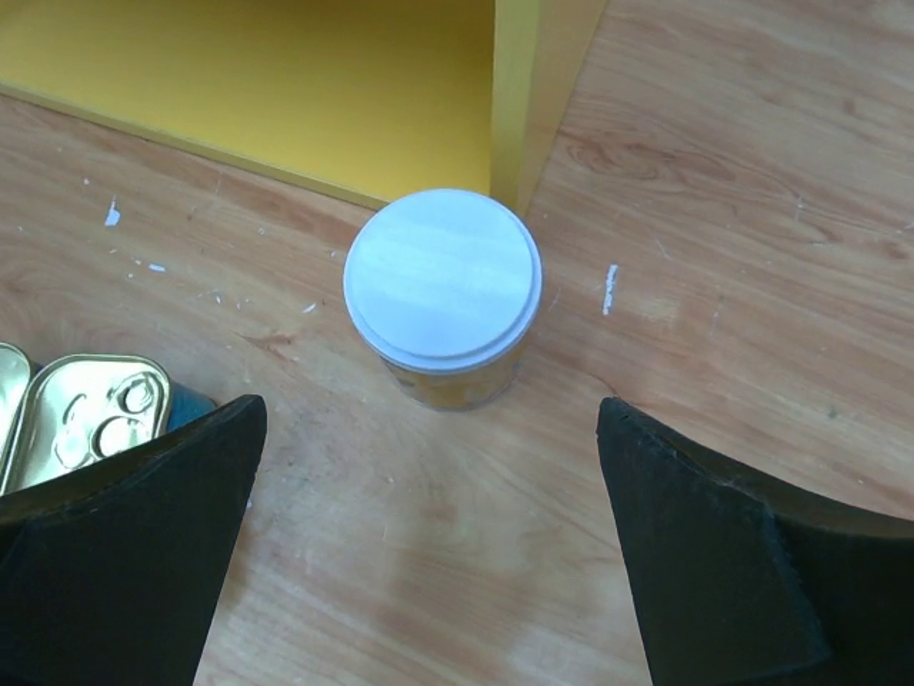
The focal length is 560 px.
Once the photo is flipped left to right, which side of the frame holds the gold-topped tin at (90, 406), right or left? right
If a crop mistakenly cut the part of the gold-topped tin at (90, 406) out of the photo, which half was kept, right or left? right
